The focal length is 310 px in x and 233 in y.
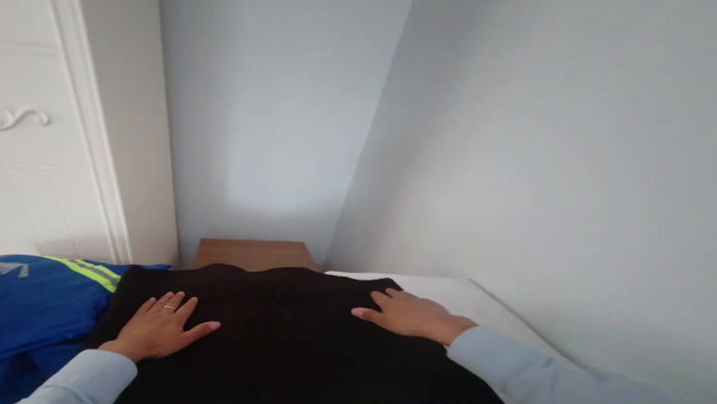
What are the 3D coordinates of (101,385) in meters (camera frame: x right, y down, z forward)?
(-0.237, 0.230, 0.199)

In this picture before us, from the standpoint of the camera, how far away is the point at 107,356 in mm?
228

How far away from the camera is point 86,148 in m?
0.52

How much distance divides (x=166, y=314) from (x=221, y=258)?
66.5cm

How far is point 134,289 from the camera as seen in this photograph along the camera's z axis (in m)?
0.41

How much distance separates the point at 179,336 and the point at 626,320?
69.9 cm

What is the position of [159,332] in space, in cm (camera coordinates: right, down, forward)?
(-24.9, 22.1, 31.3)

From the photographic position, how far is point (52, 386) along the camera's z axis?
0.17m

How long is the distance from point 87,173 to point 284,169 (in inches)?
32.15

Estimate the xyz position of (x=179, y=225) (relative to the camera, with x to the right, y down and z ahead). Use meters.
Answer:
(-0.769, 0.112, 1.214)

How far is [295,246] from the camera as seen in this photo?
1.30m

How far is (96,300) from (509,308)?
73.0 centimetres

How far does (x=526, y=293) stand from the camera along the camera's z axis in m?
0.68

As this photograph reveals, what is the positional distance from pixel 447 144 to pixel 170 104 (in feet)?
3.02

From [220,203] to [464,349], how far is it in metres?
1.16

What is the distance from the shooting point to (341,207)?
1492 millimetres

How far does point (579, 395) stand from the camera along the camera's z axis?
0.939 ft

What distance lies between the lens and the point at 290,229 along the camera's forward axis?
141.4 cm
